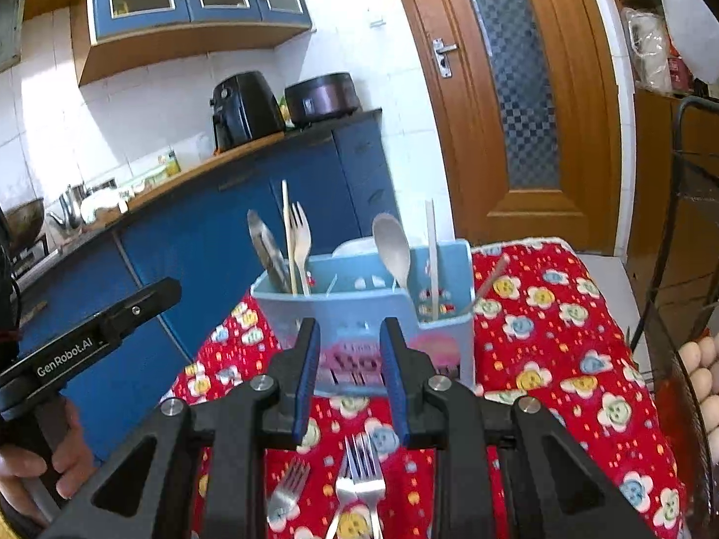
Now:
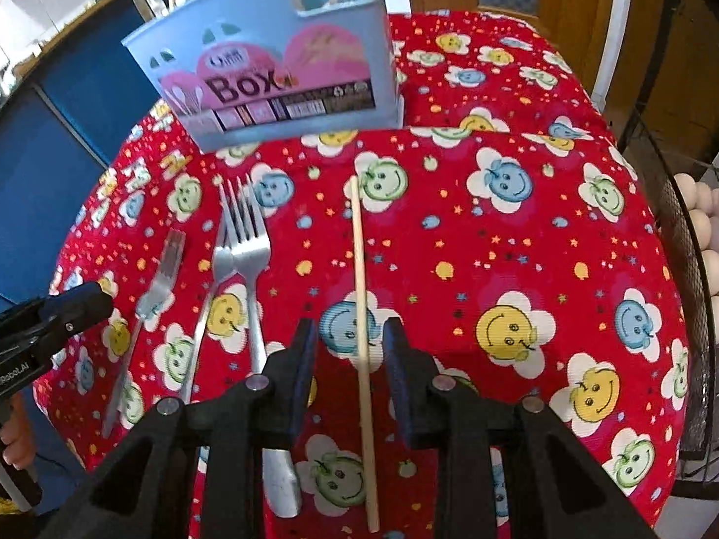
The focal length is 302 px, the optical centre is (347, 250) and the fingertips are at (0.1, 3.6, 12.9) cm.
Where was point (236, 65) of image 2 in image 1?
[364, 352]
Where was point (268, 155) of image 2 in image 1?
[377, 412]
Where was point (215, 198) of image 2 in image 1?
[334, 441]
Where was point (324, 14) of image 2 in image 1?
[435, 328]
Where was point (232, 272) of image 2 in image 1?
[355, 499]
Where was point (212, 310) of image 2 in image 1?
[341, 522]
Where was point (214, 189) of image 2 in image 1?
[333, 434]
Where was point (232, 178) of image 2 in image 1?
[349, 428]
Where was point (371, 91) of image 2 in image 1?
[459, 371]
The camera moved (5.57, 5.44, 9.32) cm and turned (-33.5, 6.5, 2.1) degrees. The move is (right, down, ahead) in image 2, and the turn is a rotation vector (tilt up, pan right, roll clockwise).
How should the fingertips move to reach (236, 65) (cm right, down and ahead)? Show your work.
Match in image 1: (364, 352)
Lens distortion: too large to triangulate
Depth ≈ 15.9 cm
Right of the camera ≈ -7.2 cm
Down from the camera ≈ -12.0 cm
From the fingertips = (right, down, depth) − fingertips = (-7.2, -12.0, 15.9) − (0.1, 3.6, 12.9) = (-7.3, -15.6, 3.0) cm
If I closed now, would that point be between the fingertips? no
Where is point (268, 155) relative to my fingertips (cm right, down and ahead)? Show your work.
Match in image 1: (377, 412)
Lens distortion: too large to triangulate
Depth ≈ 20.4 cm
Right of the camera ≈ -5.7 cm
Down from the camera ≈ -6.9 cm
From the fingertips = (right, down, depth) − fingertips = (-5.7, -6.9, 20.4) − (0.1, 3.6, 12.9) = (-5.8, -10.5, 7.5) cm
If I closed now, would that point be between the fingertips? no
